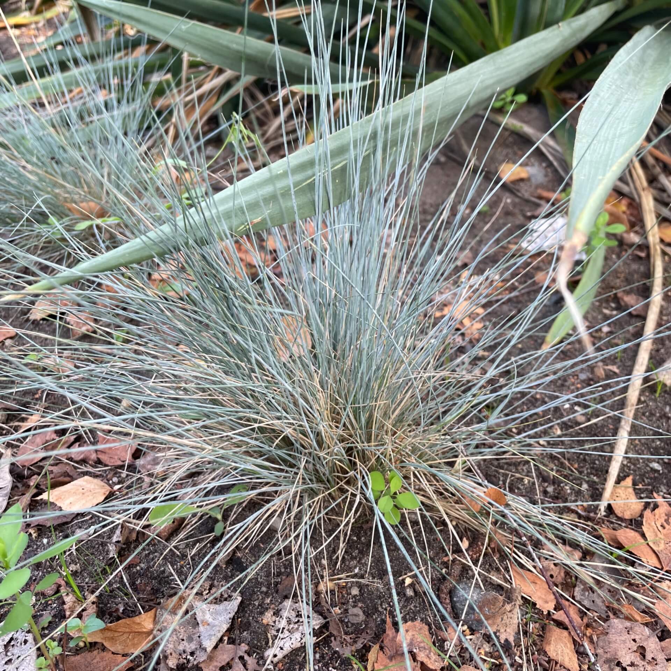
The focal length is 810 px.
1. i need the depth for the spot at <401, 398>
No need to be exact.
It's about 24 in away.
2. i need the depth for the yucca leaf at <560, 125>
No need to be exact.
It's about 35 in away.
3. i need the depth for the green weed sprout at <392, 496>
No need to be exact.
It's about 23 in away.
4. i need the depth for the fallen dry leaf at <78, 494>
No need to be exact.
It's about 25 in away.
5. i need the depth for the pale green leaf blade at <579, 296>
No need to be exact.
It's about 28 in away.
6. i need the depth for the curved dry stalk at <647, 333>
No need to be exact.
It's about 27 in away.
